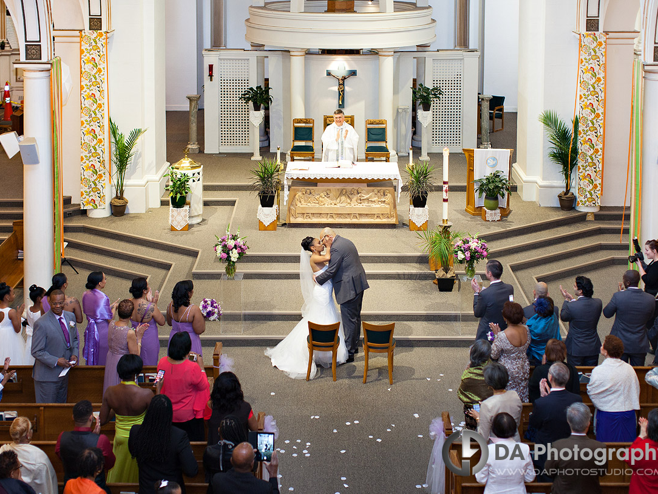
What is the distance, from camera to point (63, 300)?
7.57 meters

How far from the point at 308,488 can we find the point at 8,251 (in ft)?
21.3

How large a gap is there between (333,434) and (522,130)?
28.3 feet

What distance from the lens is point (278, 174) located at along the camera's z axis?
1352cm

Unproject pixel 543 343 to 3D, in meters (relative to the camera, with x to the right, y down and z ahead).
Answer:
(1.97, 0.88, 8.06)

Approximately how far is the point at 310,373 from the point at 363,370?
1.97 feet

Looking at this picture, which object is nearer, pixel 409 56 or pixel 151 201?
pixel 151 201

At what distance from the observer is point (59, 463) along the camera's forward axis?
6260mm

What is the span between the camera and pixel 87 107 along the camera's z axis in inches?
538

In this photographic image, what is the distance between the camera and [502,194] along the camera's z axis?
1386cm

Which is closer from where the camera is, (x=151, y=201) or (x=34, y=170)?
(x=34, y=170)

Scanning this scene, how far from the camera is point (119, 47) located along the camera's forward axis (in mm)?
14010

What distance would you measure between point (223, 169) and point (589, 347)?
9711 mm

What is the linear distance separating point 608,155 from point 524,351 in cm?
787

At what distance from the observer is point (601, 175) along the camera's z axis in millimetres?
14042

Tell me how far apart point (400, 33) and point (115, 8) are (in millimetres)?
5237

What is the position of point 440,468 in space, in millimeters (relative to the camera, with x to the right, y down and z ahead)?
(871, 1732, 6854)

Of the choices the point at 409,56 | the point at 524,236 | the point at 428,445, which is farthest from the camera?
the point at 409,56

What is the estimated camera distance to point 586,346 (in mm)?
8285

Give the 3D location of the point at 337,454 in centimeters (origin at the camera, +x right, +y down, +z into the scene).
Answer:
(7, 186, 784)

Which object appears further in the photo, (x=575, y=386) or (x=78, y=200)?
(x=78, y=200)

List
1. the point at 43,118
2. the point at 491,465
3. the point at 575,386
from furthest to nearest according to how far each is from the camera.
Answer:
1. the point at 43,118
2. the point at 575,386
3. the point at 491,465

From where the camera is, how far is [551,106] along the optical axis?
47.5 feet
